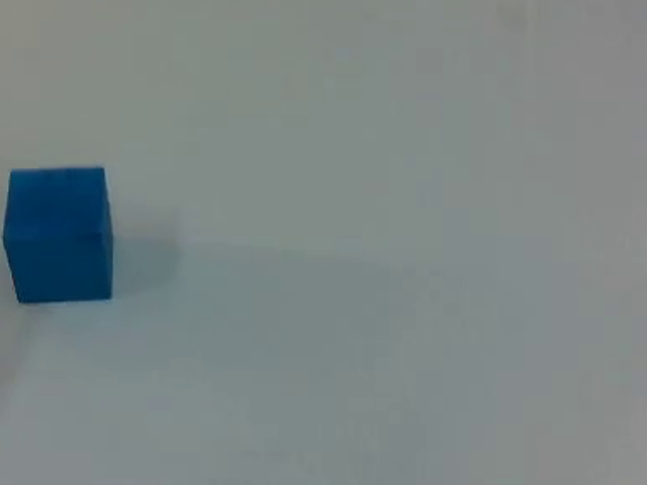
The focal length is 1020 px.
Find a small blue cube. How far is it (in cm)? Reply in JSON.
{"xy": [56, 236], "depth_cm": 48.1}
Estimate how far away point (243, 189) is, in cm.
56.4
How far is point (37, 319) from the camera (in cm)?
50.5
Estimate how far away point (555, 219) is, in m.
0.55
